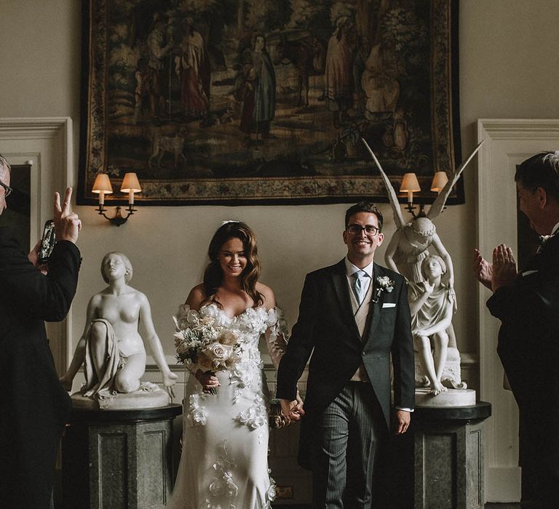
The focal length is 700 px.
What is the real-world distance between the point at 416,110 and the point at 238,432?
3.33m

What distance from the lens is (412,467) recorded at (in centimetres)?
495

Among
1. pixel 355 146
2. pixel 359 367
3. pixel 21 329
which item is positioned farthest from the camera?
pixel 355 146

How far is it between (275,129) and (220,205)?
82cm

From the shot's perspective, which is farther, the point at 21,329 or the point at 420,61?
the point at 420,61

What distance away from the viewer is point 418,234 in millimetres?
5266

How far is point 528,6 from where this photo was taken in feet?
20.4

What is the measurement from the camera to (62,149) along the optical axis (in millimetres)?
6203

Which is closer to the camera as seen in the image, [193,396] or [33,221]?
[193,396]

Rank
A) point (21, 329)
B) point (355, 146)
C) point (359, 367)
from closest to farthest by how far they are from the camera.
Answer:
point (21, 329) → point (359, 367) → point (355, 146)

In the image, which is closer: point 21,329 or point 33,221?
point 21,329

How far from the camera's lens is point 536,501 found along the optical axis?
262 centimetres

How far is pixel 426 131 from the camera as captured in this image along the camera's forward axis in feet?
20.1

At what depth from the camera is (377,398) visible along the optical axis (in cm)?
417

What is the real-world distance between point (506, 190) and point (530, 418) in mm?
3972

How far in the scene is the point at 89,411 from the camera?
4.95 meters

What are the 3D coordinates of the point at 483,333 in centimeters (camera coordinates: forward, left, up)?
(598, -175, -68)

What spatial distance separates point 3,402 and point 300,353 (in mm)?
1974

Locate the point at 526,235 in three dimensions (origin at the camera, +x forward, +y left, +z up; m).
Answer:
(6.14, -2.18, 0.17)

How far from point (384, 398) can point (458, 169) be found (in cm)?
223

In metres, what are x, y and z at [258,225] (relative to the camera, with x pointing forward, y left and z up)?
(6.13, 0.19, 0.25)

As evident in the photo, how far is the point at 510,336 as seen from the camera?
2.58 meters

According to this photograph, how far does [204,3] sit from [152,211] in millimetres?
1919
